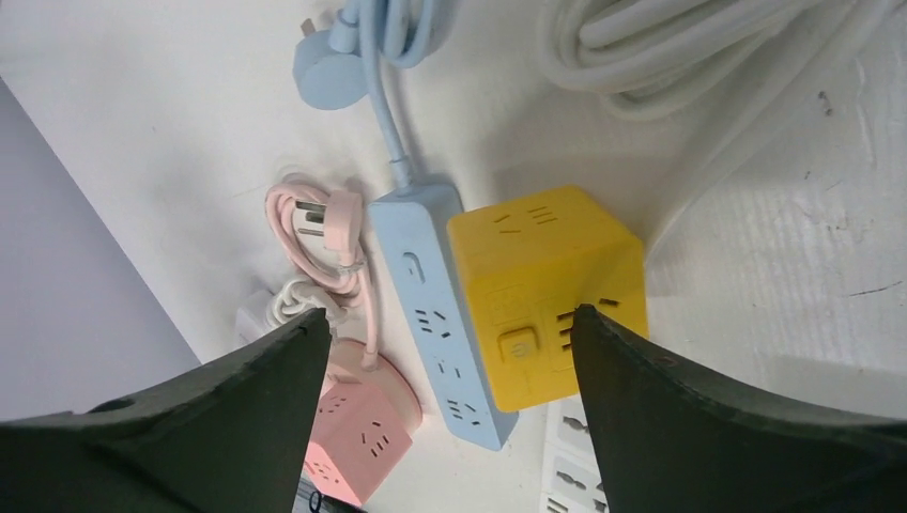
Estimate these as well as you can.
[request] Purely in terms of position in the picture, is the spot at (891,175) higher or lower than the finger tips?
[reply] In the picture, the spot at (891,175) appears higher than the finger tips.
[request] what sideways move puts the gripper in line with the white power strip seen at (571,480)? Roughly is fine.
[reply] For the white power strip seen at (571,480): 7 cm right.
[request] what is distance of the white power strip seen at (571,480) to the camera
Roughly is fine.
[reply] I'd estimate 26 cm.
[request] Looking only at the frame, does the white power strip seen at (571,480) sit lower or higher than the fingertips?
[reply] The white power strip seen at (571,480) is lower in the frame.
